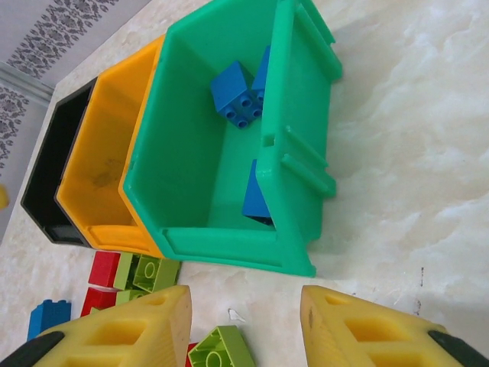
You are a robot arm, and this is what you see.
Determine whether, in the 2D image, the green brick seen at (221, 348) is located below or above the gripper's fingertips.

below

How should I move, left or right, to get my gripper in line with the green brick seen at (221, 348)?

left

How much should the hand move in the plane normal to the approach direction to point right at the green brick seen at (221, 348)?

0.02 meters left; 0.11 meters down

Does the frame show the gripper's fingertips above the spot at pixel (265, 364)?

yes

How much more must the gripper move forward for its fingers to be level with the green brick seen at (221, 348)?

0.06 meters

